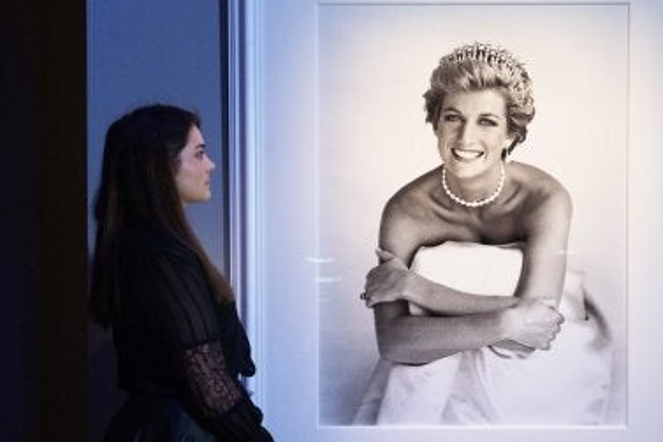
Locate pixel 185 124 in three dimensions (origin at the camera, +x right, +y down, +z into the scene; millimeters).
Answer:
(-358, -238, 2757)

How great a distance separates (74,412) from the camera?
4026 millimetres

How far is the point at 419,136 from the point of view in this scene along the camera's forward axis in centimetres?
307

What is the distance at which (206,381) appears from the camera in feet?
8.21

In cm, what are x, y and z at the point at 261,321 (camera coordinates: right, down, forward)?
(-20, 28, 309)

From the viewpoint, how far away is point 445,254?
3.06 metres

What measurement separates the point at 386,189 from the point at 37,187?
1558mm

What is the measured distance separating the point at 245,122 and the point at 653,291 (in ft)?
4.01

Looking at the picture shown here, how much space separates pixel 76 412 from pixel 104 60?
4.87ft

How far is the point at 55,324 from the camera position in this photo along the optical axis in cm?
403

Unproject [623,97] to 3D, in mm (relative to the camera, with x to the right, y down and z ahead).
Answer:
(807, -341, 3007)

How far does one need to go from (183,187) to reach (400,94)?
69 cm

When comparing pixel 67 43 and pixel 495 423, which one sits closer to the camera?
pixel 495 423

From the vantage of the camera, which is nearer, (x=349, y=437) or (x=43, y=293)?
(x=349, y=437)

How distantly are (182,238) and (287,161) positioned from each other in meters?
0.57

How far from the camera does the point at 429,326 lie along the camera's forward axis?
10.0 feet

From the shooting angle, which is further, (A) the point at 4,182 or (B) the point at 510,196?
(A) the point at 4,182

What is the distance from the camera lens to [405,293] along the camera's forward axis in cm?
307

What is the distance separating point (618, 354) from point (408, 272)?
63 cm

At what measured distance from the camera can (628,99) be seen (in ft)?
9.86

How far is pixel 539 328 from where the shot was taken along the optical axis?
302 centimetres
